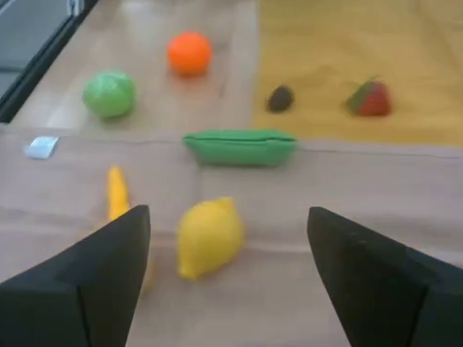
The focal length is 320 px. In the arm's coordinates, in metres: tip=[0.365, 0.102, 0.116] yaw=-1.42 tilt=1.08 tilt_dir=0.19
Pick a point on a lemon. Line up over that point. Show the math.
Lemon: at (209, 237)
Going straight down, the gripper lands at: (235, 325)
Error right in the image ≈ -0.013 m
Error up in the image ≈ 0.042 m
Image right, in the arm's axes = (cos(yaw), sin(yaw)) = (cos(-1.42), sin(-1.42)) = (0.150, -0.989)
Image up, in the arm's axes = (-sin(yaw), cos(yaw)) = (0.989, 0.150)
Move = error right · image right + error up · image up = -0.013 · (0.150, -0.989) + 0.042 · (0.989, 0.150) = (0.040, 0.019) m
Target = tip + move = (0.365, 0.102) + (0.040, 0.019) = (0.405, 0.121) m
Distance to move = √(0.040² + 0.019²) = 0.044 m
Already lined up (within 0.02 m)? 0.044 ≥ 0.02, so no
